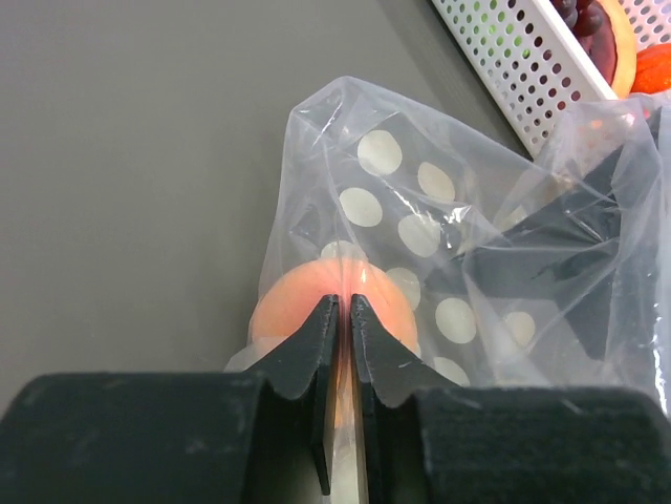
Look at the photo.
Relative to the camera, the spot at pixel (621, 242) sits at a depth of 18 centimetres.
Comparing the spot at pixel (22, 232) with the spot at pixel (277, 27), the object at greater depth is the spot at pixel (277, 27).
The camera sees the spot at pixel (72, 316) at a depth of 18 centimetres.
Out of the spot at pixel (597, 63) and the spot at pixel (546, 398), closest to the camera is the spot at pixel (546, 398).
The spot at pixel (514, 460) has a depth from the camera of 3 centimetres.
